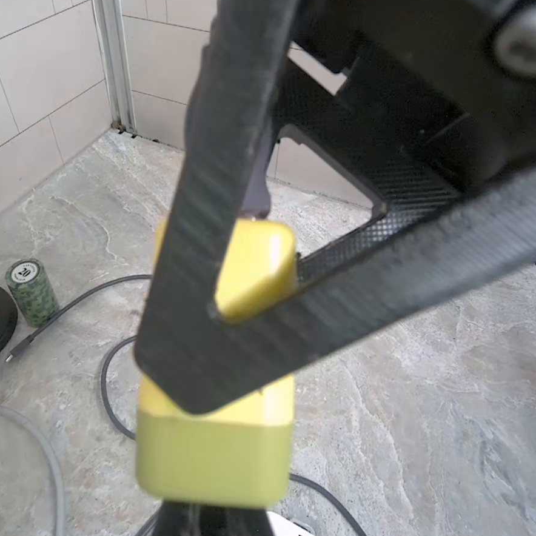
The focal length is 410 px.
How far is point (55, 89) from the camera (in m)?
0.624
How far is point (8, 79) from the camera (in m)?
0.550
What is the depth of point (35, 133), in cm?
61.6
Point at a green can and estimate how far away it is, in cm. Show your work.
Location: (26, 278)
Opposite edges: (17, 261), (47, 319)
Span in the image = sqrt((47 - 17)^2 + (319 - 261)^2) = 65 px
Actual span ≈ 6.8 cm
Distance from the camera = focal length * actual span / span in the image = 410 * 6.8 / 65 = 42.9 cm
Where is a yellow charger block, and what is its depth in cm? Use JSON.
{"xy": [216, 458], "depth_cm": 7.3}
